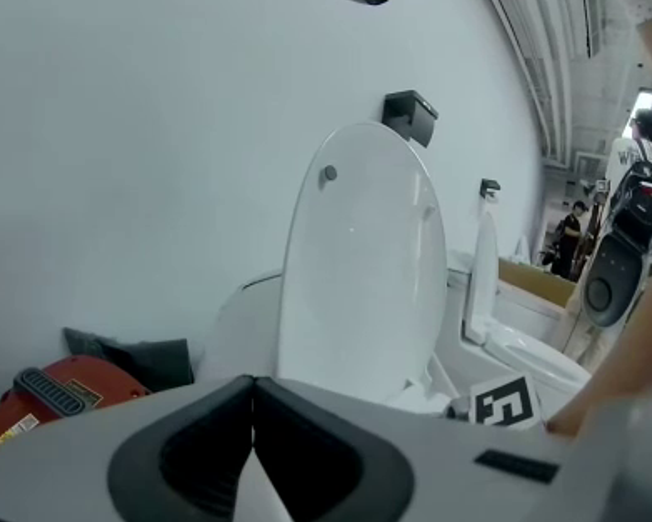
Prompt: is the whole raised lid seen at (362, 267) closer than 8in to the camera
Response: nope

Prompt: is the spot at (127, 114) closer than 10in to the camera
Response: nope

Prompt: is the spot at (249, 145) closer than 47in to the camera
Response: yep

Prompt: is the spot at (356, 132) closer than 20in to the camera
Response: yep

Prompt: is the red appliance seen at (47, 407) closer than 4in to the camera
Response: nope

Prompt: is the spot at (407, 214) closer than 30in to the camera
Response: yep

